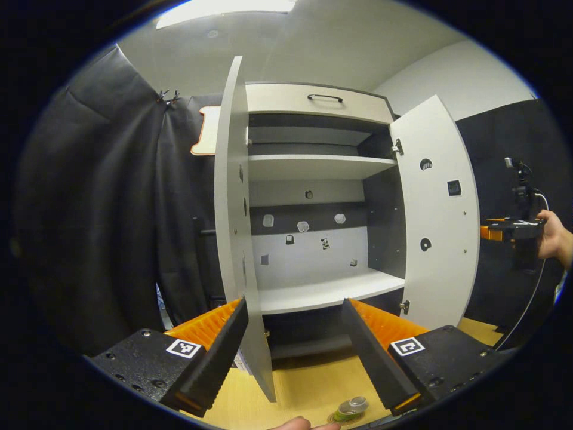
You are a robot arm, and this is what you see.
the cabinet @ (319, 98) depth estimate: 47.6 centimetres
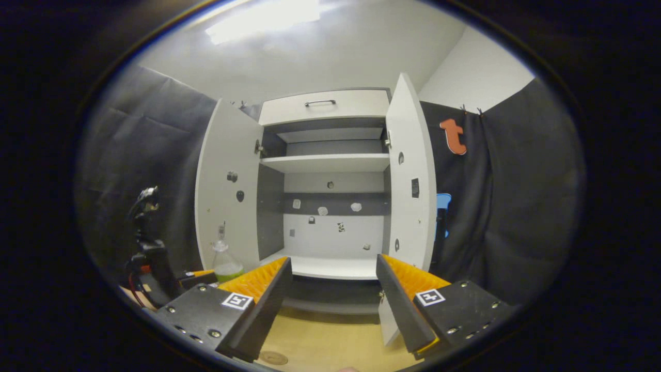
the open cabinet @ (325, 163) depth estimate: 60.8 centimetres
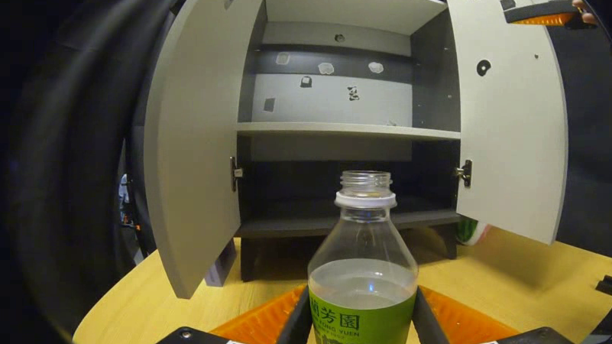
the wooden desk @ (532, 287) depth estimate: 26.2 centimetres
